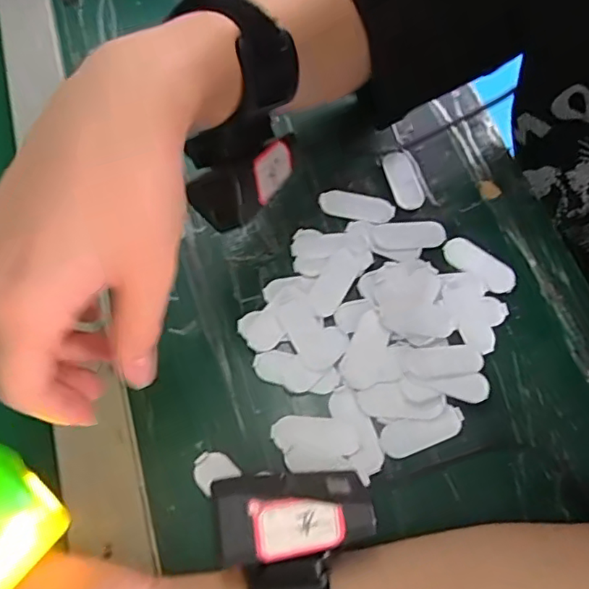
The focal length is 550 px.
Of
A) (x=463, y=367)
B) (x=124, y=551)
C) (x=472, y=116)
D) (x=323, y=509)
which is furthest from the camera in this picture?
(x=472, y=116)

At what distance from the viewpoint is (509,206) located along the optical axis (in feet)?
1.246

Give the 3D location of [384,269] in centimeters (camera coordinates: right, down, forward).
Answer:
(5.7, -1.6, 34.7)

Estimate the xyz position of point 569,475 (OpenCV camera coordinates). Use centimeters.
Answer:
(15.5, 10.2, 29.9)

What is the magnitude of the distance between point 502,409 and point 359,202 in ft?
0.536

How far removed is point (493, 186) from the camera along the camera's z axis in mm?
385

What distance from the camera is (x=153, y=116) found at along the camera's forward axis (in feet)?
0.633

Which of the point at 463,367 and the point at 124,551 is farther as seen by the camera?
the point at 463,367

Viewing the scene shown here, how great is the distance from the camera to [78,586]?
9.07 inches

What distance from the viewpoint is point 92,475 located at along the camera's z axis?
0.969 feet

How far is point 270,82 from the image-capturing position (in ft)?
0.820

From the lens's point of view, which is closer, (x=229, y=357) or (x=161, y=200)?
(x=161, y=200)

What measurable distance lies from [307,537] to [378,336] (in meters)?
0.133

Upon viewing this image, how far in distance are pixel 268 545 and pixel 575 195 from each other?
33.3cm

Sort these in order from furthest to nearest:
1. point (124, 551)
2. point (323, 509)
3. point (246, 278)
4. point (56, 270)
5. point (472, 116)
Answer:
point (472, 116) > point (246, 278) > point (124, 551) > point (323, 509) > point (56, 270)

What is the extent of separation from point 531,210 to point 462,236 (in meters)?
0.062

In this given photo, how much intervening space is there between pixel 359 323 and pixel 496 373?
0.088 meters

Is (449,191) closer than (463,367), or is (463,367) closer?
(463,367)

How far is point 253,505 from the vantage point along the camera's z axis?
9.02 inches

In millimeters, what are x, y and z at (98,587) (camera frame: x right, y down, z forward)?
(-82, 122, 231)

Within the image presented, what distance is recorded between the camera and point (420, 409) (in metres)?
0.309

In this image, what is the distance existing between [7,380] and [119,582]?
0.335 ft

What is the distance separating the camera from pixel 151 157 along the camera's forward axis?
0.648ft
